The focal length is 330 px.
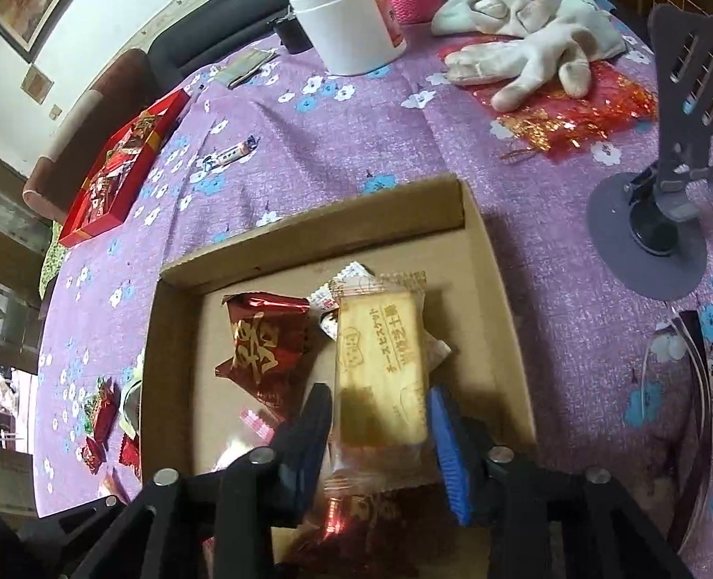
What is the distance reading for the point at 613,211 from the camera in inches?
5.38

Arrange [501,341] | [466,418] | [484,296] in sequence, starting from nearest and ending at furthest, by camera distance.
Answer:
[466,418] < [501,341] < [484,296]

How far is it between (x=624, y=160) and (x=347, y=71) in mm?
244

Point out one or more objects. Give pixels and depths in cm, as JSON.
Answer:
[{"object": "tray", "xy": [497, 288], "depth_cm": 11.6}]

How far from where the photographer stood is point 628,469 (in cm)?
9.2

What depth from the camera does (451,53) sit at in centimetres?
20.8

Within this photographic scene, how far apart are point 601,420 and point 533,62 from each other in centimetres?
22.7

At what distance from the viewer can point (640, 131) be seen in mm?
133

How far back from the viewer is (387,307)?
0.12 meters

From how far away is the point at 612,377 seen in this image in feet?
0.37

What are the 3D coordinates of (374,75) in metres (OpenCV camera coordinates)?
(0.013, -0.193, 0.252)

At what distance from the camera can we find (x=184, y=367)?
0.20 metres

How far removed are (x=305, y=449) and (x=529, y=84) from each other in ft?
0.79

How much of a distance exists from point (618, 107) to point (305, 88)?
276 mm

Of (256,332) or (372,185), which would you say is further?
(372,185)

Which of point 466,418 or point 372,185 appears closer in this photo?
point 466,418

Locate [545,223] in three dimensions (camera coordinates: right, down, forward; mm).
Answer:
(98, -36, 150)

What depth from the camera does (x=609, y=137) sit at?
14.4 cm
